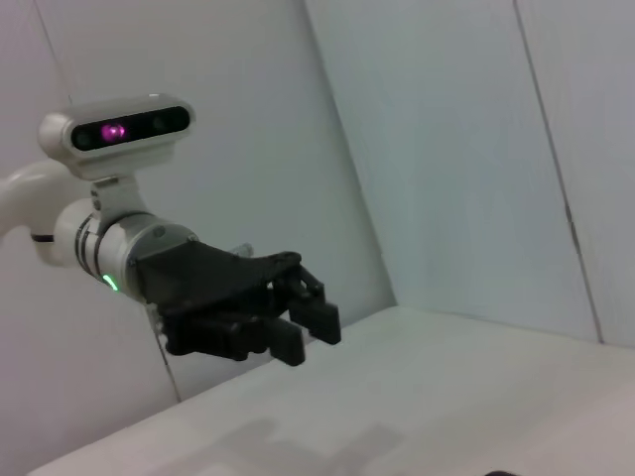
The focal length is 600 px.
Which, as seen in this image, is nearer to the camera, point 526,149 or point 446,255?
point 526,149

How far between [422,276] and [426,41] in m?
0.361

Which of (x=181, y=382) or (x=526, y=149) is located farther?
(x=181, y=382)

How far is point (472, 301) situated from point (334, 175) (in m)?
0.314

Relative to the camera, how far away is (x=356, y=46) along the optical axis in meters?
0.881

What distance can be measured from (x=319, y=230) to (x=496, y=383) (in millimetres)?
429

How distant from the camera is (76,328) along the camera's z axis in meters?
0.825

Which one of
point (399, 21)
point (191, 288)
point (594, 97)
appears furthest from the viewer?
point (399, 21)

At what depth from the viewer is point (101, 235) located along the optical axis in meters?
0.436

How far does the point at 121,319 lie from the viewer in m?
0.853

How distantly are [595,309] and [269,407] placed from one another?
401 millimetres

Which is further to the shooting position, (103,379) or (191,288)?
(103,379)

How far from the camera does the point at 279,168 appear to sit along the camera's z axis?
95.7 centimetres

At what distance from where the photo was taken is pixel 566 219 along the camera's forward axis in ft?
2.202

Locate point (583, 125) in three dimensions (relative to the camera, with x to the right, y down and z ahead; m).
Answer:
(0.263, -0.116, 0.613)

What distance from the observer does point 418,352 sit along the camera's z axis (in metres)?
0.792

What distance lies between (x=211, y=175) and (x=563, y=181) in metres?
0.497

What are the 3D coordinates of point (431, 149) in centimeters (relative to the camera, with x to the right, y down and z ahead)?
(14.6, -12.4, 82.4)

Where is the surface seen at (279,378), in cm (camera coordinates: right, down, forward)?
(-6.3, 19.3, 83.7)

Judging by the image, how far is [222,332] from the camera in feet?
1.125

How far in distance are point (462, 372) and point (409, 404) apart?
0.274 ft

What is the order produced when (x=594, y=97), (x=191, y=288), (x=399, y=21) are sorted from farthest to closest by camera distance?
(x=399, y=21) → (x=594, y=97) → (x=191, y=288)

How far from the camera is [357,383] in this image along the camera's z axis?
2.456 feet
